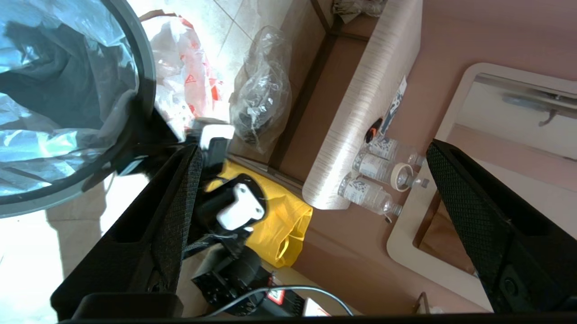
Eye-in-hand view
(1) I'm trying to figure out if pixel 347,47 or pixel 287,263 is closer to the camera. Which?
Solution: pixel 287,263
(2) What's the z-distance of pixel 323,238 from the camera in m?
Solution: 1.11
(3) Does pixel 372,249 fall at a range of less than 0.42 meters from the camera?
Solution: No
